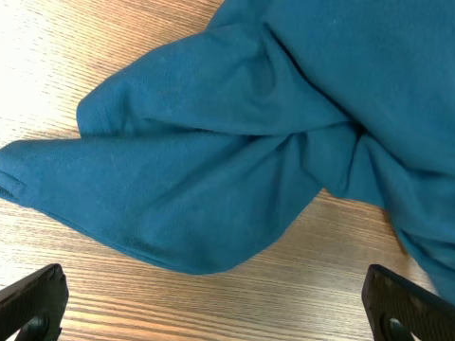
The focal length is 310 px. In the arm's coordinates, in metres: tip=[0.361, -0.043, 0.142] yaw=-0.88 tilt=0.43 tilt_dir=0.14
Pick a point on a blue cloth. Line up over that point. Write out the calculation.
Blue cloth: at (325, 94)
Where the gripper would land: (172, 199)
Error right in the picture ≈ 0.117 m
Error up in the picture ≈ 0.081 m
Picture right, in the arm's axes = (cos(yaw), sin(yaw)) = (cos(-0.88), sin(-0.88)) = (0.637, -0.771)
Picture up, in the arm's axes = (-sin(yaw), cos(yaw)) = (0.771, 0.637)
Move = error right × picture right + error up × picture up = 0.117 × (0.637, -0.771) + 0.081 × (0.771, 0.637) = (0.137, -0.039) m
Target = tip + move = (0.361, -0.043) + (0.137, -0.039) = (0.498, -0.082) m
Distance to move = √(0.137² + (-0.039)²) = 0.142 m
Lined up before the move (within 0.02 m)? 0.142 ≥ 0.02, so no
